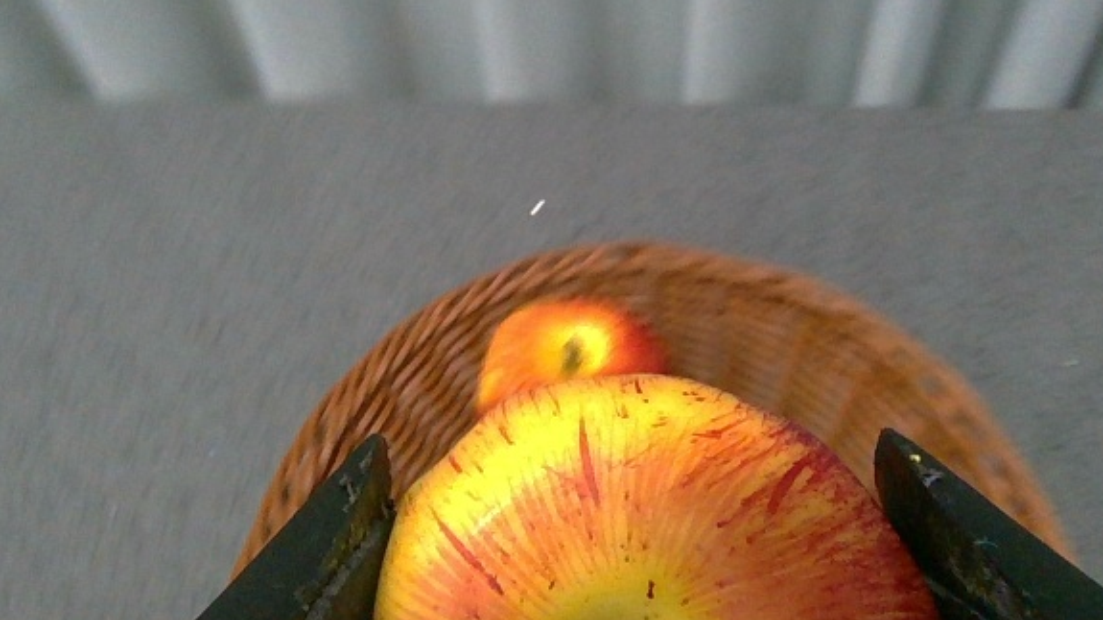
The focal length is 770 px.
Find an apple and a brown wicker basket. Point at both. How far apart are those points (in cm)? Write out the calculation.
Apple: pixel (559, 338), depth ≈ 25.9 cm
Brown wicker basket: pixel (768, 334), depth ≈ 29.4 cm
Gap across the image ≈ 8.1 cm
Depth gap = 29.4 - 25.9 = 3.5 cm
Total distance = √(gap across the image² + depth gap²) = √(8.1² + 3.5²) = 8.8 cm
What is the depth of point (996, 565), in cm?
7.2
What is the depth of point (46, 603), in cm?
29.3
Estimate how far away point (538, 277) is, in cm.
29.7
